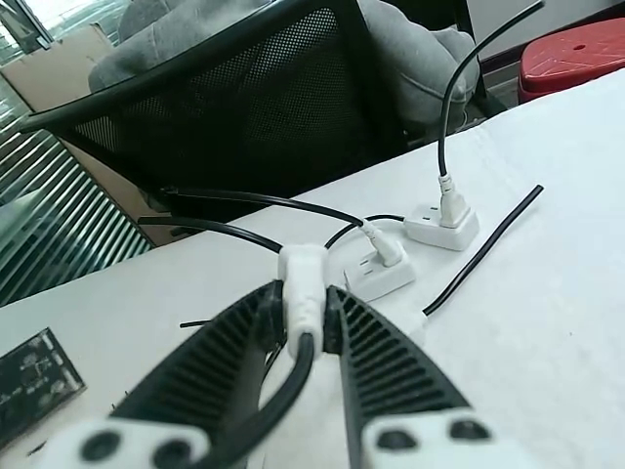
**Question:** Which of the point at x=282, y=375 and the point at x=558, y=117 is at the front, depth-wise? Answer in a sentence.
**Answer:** The point at x=282, y=375 and the point at x=558, y=117 differ in depth, and the closer of them is the point at x=282, y=375.

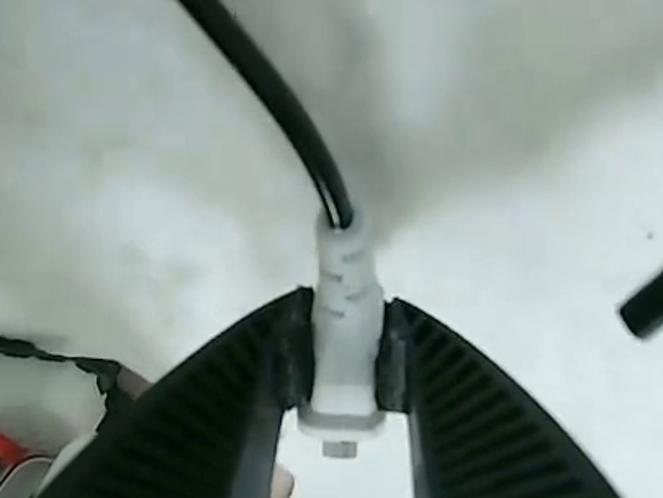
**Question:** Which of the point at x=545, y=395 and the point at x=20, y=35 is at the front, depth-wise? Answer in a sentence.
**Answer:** The point at x=545, y=395 and the point at x=20, y=35 differ in depth, and the closer of them is the point at x=20, y=35.

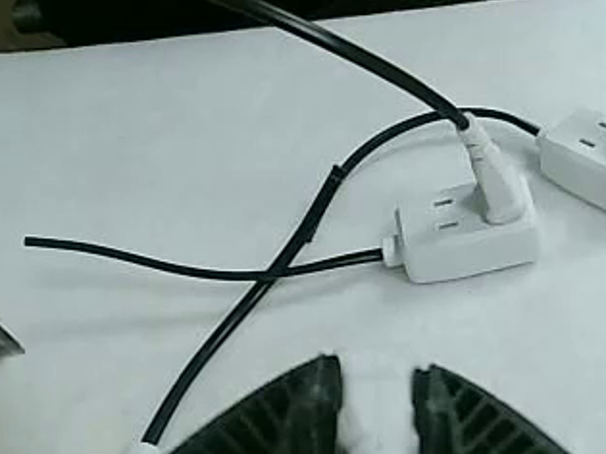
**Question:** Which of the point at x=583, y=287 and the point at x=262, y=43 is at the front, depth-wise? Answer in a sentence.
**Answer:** The point at x=583, y=287 and the point at x=262, y=43 differ in depth, and the closer of them is the point at x=583, y=287.

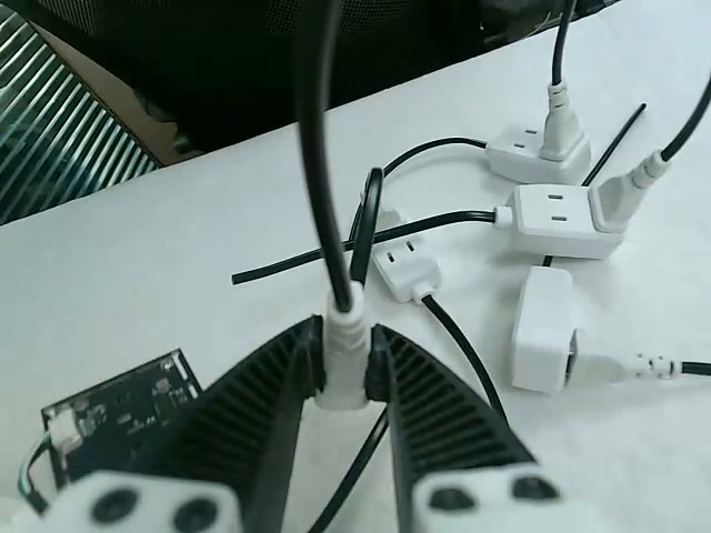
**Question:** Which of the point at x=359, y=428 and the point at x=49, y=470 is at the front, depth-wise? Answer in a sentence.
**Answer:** The point at x=359, y=428 and the point at x=49, y=470 differ in depth, and the closer of them is the point at x=359, y=428.

